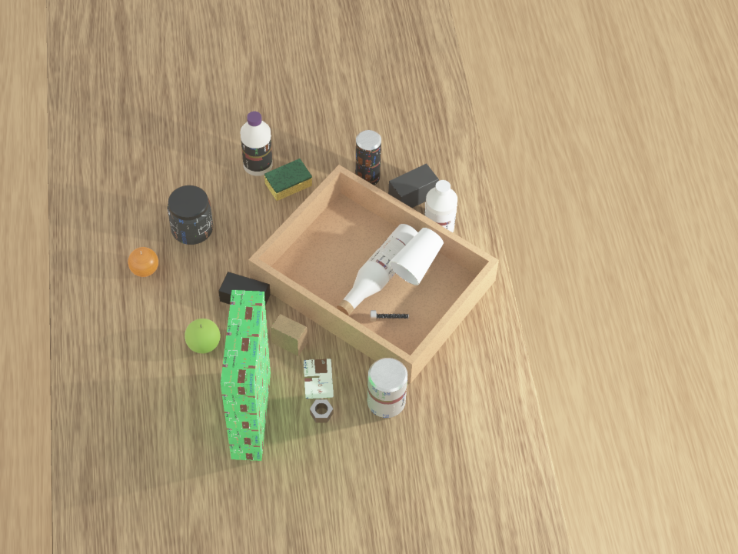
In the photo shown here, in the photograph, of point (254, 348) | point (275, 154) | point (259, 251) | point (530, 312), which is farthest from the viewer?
point (530, 312)

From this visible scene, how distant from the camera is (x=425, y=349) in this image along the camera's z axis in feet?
8.924

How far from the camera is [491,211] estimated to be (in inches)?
117.72

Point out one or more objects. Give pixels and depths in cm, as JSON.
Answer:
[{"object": "bottle", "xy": [442, 205], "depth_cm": 286.0}]

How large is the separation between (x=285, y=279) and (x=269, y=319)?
0.094m

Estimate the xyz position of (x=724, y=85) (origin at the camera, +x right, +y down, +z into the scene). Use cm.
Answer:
(109.8, -59.2, 437.3)

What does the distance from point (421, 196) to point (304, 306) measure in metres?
0.368

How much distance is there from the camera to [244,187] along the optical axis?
9.885 ft

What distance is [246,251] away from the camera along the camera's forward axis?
2.923 meters

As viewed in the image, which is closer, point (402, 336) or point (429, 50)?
point (402, 336)

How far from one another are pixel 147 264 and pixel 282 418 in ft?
1.403

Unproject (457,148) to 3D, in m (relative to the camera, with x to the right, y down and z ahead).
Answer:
(0.193, -0.279, 3.081)

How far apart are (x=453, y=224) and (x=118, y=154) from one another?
2.435ft

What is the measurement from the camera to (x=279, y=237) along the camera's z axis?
2.856 meters

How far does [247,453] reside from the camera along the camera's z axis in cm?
263.7

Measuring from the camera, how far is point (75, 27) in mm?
3257

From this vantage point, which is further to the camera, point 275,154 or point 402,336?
point 275,154

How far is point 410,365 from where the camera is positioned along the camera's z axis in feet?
8.867
